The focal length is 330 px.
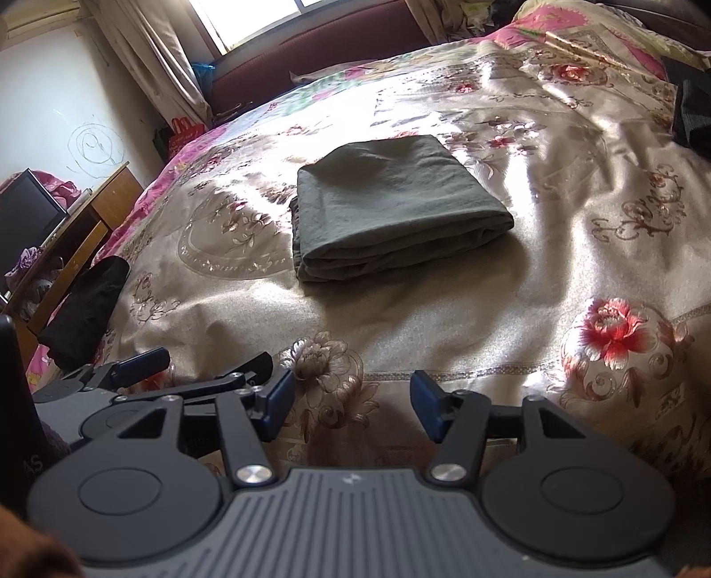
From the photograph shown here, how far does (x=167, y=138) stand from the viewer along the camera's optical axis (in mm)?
2137

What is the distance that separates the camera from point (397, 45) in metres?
1.694

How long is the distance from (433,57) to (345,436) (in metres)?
1.095

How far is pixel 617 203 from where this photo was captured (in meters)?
0.232

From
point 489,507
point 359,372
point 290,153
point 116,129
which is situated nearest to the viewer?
point 489,507

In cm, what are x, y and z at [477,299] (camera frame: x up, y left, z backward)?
(0.0, -9.4, -23.4)

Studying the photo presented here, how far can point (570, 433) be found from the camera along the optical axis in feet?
0.205

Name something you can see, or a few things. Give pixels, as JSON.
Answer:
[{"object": "dark garment", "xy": [691, 116]}]

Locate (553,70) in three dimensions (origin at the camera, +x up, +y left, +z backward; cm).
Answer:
(51.3, -45.7, -50.5)

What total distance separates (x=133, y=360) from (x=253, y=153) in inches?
26.31

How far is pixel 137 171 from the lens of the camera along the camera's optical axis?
1963 mm

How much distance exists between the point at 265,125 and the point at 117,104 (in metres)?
1.984

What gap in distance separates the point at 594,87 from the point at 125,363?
814mm

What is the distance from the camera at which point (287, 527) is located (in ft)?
0.140

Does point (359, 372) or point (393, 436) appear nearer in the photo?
point (393, 436)

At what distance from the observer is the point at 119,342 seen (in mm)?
422

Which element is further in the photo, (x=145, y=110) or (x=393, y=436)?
(x=145, y=110)

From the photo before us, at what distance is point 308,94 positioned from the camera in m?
1.085
